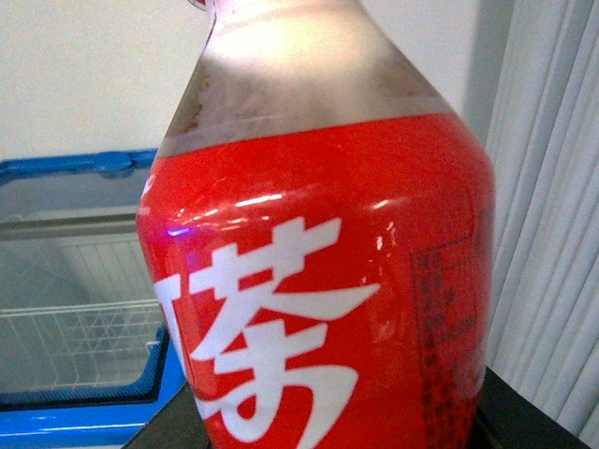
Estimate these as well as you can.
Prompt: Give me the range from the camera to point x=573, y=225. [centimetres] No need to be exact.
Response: 44 centimetres.

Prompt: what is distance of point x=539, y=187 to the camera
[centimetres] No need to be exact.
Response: 50 centimetres.

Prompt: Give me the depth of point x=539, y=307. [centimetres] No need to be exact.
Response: 52 centimetres.

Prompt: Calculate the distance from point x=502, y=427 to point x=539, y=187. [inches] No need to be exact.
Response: 21 inches.

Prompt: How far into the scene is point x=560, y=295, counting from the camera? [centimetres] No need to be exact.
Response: 48 centimetres.

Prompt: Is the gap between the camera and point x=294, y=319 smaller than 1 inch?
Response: No.

